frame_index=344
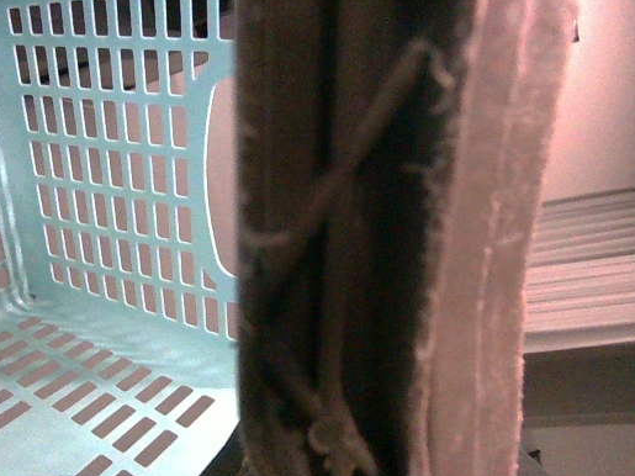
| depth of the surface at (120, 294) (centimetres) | 33.7 |
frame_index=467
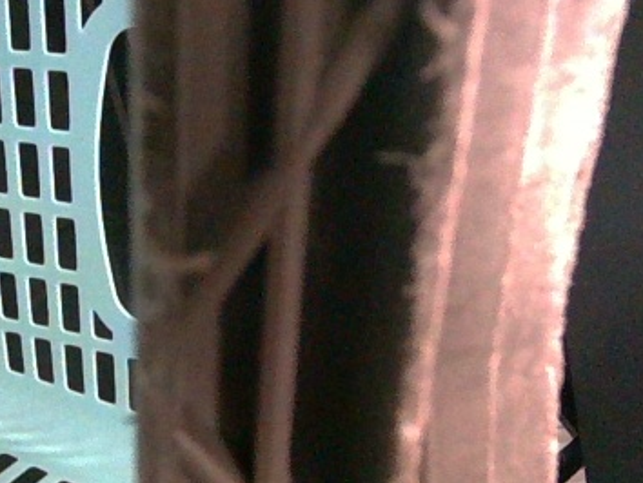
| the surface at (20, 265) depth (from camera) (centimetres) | 29.9 |
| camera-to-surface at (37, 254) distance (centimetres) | 29.7 |
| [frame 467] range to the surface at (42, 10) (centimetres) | 26.3 |
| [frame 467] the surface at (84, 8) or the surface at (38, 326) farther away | surface at (38, 326) |
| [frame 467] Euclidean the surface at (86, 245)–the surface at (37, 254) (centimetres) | 2.7 |
